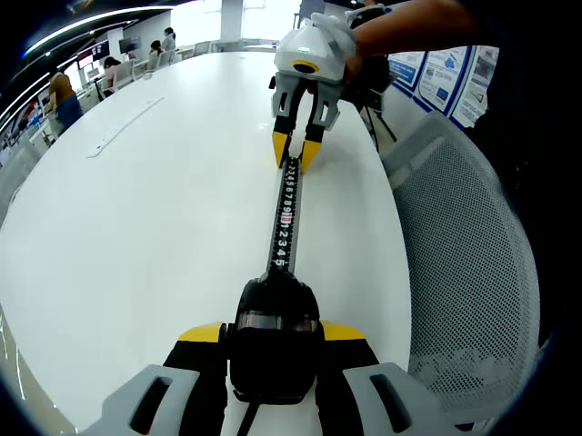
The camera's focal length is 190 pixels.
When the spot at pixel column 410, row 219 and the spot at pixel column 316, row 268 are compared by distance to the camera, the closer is the spot at pixel column 316, row 268.
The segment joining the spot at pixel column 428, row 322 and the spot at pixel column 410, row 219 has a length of 156 millimetres.
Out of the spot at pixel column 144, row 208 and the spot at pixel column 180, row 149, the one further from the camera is the spot at pixel column 180, row 149.
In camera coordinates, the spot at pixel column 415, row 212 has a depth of 245 millimetres.
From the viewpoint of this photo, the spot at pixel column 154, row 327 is 134 millimetres away.
